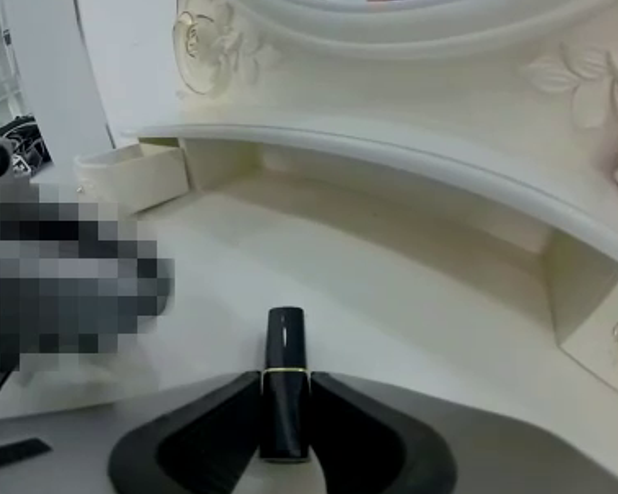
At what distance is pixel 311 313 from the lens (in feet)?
0.509

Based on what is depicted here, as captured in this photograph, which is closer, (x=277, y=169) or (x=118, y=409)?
(x=118, y=409)

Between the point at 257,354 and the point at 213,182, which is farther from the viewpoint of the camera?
the point at 213,182

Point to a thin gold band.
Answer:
(285, 370)

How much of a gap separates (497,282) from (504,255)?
3.7cm

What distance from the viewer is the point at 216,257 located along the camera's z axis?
0.198m

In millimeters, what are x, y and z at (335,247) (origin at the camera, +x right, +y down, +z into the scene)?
(22, 1, 205)

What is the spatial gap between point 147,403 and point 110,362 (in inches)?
1.52

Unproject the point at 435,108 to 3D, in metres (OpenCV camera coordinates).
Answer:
(0.112, -0.120, 0.189)

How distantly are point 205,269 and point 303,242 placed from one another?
84 millimetres

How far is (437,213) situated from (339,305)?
14.8cm

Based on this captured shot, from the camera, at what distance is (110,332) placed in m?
0.070

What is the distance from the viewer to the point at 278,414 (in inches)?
3.70

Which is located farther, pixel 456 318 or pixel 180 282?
pixel 180 282

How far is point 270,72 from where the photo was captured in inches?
10.00

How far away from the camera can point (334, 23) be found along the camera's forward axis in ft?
0.577

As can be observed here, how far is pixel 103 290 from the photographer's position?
65 millimetres

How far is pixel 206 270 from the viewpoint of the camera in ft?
0.610
